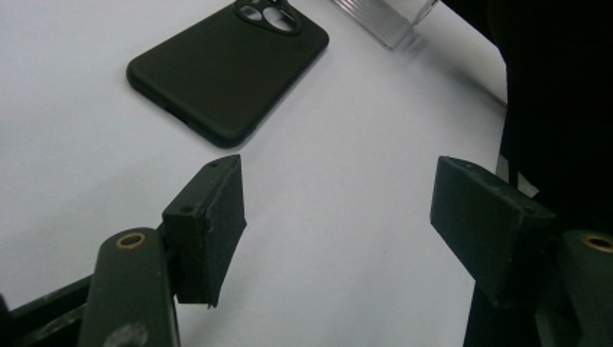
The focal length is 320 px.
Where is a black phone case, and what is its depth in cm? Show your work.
Pixel: (220, 73)
Opposite edges: (191, 26), (277, 101)
Span in the image = √((277 − 191)² + (101 − 26)²) = 114 px
Actual span ≈ 7.7 cm
Distance = focal length × actual span / span in the image = 320 × 7.7 / 114 = 21.6 cm
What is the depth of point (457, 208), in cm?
9.4
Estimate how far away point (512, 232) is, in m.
0.07
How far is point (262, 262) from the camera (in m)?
0.16
